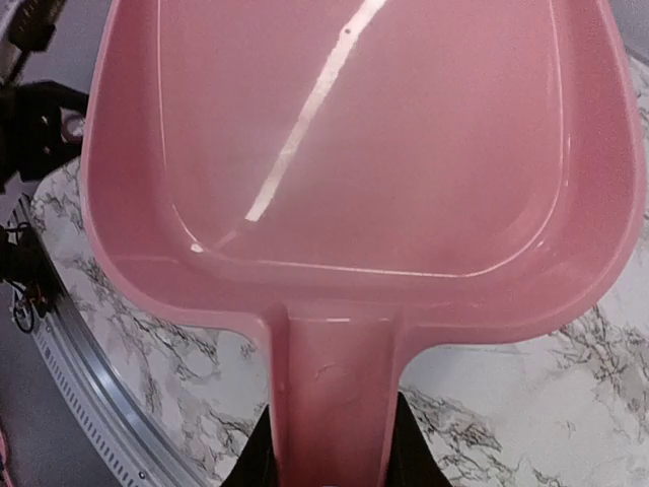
If I'm looking through this camera, how far away is the dustpan near [355, 152]? Answer in a sentence. The distance between the camera and the dustpan near [355, 152] comes out to 92 millimeters.
How far from the camera would you say the spot at pixel [318, 187] is? Answer in a sentence. The distance between the camera and the spot at pixel [318, 187] comes out to 95 millimeters.
What's the length of the vector from the spot at pixel [152, 208] to the dustpan near [355, 152]? Use a full sentence. As the crow flies, the spot at pixel [152, 208] to the dustpan near [355, 152] is 62 millimeters.
Tell which is farther away: the spot at pixel [131, 408] or the spot at pixel [410, 288]. Use a full sentence. Looking at the spot at pixel [131, 408] and the spot at pixel [410, 288], the one further back is the spot at pixel [131, 408].
